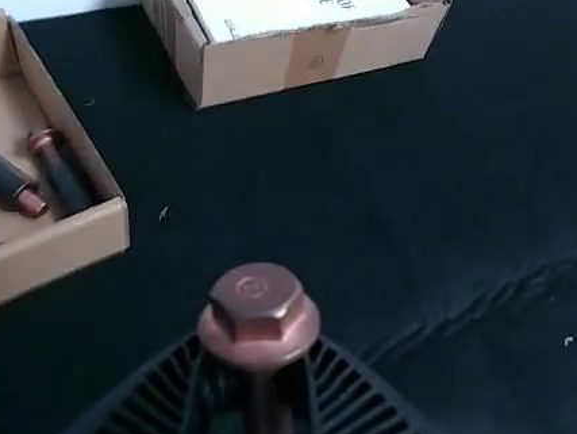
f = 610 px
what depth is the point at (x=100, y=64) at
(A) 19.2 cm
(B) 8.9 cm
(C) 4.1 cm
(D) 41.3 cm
D
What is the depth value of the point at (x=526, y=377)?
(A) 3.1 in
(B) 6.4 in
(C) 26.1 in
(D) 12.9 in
D
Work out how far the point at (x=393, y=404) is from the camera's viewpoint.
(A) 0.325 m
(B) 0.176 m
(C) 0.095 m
C
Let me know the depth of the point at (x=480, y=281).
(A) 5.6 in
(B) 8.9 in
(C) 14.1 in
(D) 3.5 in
C
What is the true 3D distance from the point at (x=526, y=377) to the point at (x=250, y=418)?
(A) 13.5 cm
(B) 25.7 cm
B
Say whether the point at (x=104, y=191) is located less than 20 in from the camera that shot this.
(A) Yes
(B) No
A
